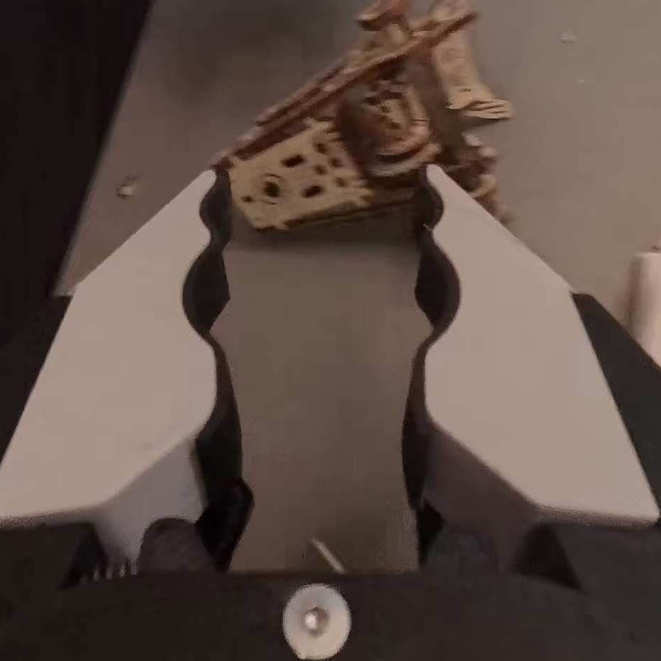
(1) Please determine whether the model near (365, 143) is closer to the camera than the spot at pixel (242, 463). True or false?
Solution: true
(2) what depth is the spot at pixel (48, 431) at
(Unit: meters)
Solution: 0.07
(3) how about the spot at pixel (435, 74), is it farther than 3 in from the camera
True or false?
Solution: true
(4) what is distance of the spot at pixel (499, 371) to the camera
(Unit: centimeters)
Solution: 8
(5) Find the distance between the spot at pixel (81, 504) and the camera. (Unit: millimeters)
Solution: 66
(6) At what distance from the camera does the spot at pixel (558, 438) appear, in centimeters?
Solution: 7
